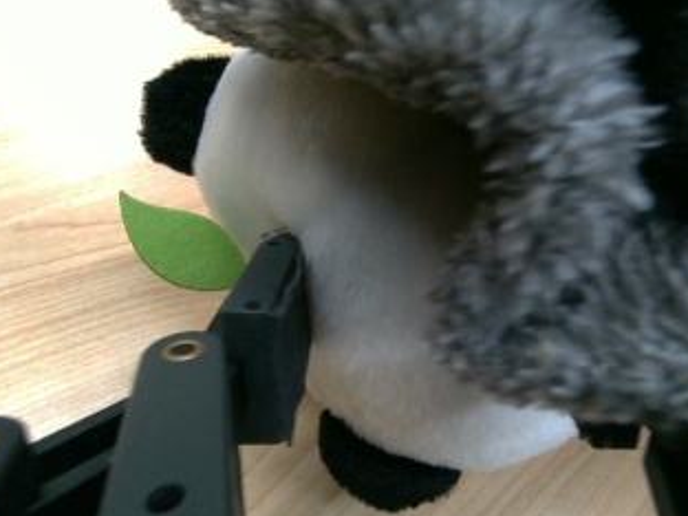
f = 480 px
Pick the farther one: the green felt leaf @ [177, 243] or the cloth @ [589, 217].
The green felt leaf
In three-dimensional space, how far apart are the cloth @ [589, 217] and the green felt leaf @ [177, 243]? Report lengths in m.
0.144 m
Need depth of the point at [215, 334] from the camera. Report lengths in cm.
7.7 cm
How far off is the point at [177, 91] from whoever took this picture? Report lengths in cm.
12.4 cm
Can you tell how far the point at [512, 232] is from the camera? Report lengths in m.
0.060 m
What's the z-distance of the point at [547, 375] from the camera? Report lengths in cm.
6.5 cm
